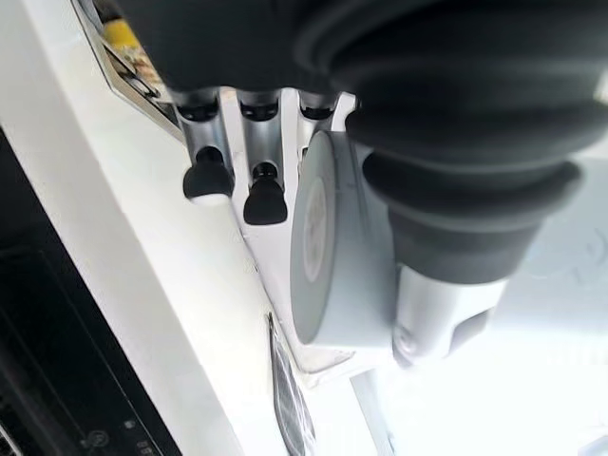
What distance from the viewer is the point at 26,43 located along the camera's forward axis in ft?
0.608

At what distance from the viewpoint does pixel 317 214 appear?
0.335 feet

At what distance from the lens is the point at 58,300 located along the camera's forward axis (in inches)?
9.52

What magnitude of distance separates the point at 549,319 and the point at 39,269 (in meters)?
0.321

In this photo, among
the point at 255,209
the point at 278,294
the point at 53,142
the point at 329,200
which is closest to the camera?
the point at 329,200

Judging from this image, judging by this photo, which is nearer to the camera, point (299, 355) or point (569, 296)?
point (569, 296)

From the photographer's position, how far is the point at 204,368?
0.771 ft

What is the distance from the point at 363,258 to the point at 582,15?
0.199 feet

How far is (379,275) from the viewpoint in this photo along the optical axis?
8.4cm

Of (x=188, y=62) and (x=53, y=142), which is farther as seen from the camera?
(x=53, y=142)

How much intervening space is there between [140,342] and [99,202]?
10.3 cm

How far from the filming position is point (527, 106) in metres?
0.043

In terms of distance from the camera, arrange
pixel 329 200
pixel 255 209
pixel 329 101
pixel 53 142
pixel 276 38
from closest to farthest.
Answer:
1. pixel 276 38
2. pixel 329 200
3. pixel 329 101
4. pixel 255 209
5. pixel 53 142

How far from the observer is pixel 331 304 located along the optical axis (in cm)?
8.7

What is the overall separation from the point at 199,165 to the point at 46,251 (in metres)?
0.196

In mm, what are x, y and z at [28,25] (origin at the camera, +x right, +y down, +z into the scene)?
(-178, -140, 185)

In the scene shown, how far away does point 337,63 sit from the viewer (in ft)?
0.187

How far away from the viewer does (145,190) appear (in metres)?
0.255

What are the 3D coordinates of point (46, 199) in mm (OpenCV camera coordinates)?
(-175, -30, 199)

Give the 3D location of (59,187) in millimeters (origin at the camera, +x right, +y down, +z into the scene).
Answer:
(-165, -38, 198)

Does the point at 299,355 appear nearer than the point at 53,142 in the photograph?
No

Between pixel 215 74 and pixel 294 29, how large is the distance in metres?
0.031
